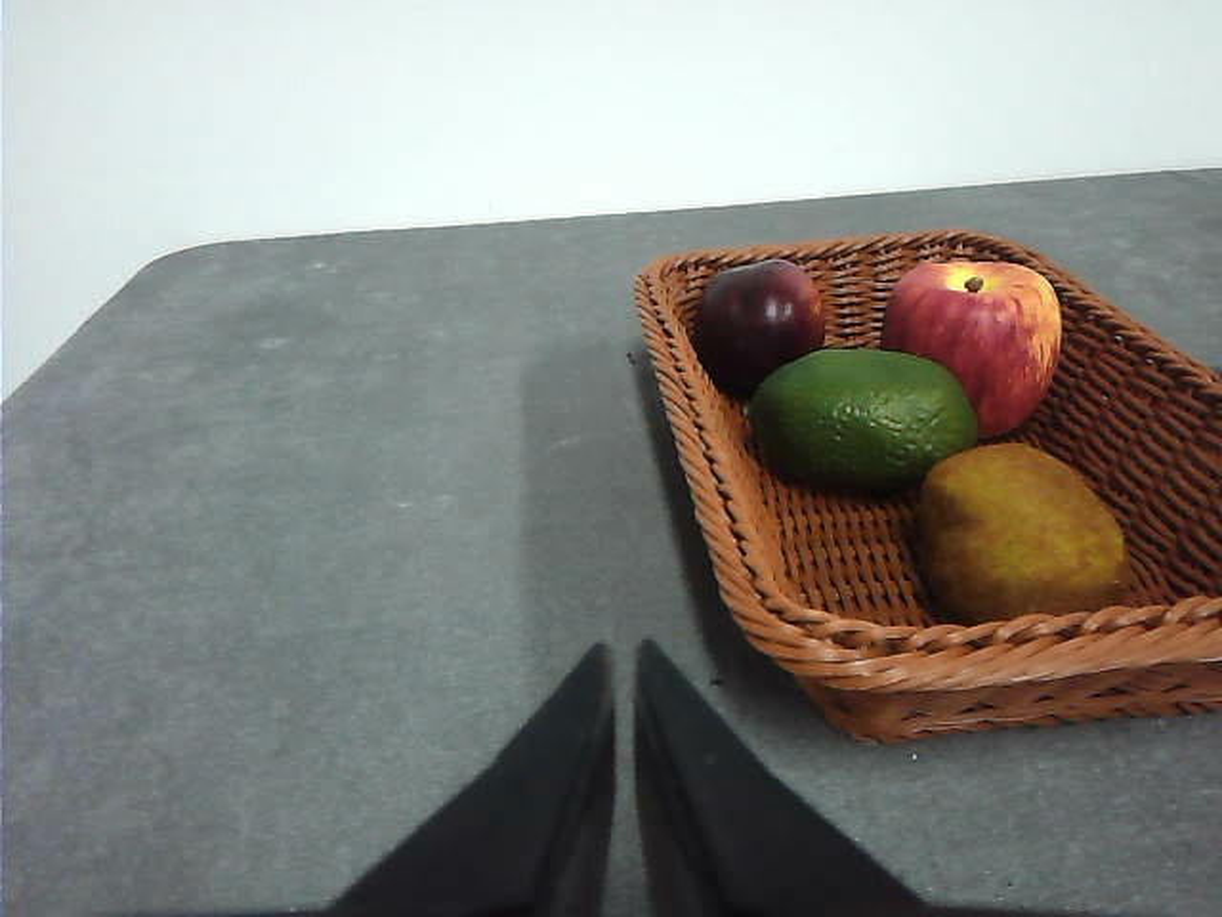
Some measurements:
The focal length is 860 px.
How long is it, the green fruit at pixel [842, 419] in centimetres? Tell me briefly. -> Probably 8.4cm.
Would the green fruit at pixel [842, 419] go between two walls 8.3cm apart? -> Yes.
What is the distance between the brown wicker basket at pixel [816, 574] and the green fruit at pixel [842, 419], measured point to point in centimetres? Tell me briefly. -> Somewhere around 5.8cm.
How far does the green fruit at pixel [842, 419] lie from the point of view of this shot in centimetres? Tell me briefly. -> 31.8cm or so.
